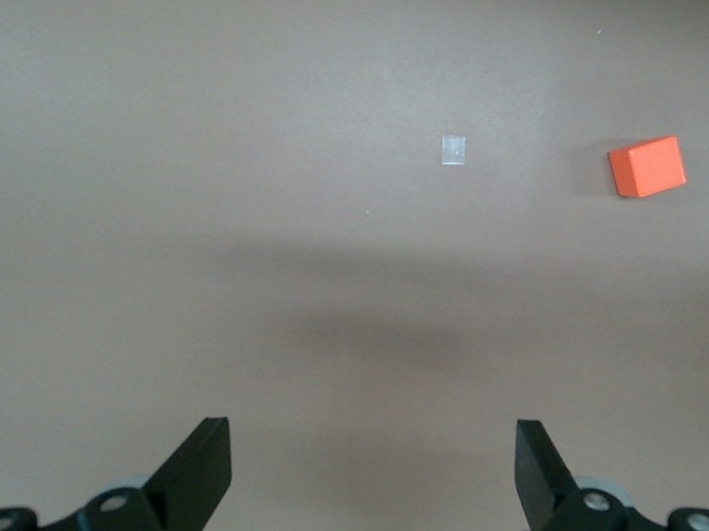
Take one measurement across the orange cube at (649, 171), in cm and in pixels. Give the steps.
Physical size ≈ 5.2 cm
Opposite edges: (641, 142), (655, 192)
Size in the image = √((655 - 641)² + (192 - 142)²) = 52 px
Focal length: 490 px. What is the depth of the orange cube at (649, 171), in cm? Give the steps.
Depth = focal length × physical size / size in the image = 490 × 5.2 / 52 = 49.0 cm
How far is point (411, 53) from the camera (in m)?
0.504
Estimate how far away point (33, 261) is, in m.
0.533
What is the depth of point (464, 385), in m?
0.557
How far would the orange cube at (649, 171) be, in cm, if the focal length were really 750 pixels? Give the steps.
Depth = focal length × physical size / size in the image = 750 × 5.2 / 52 = 75.0 cm
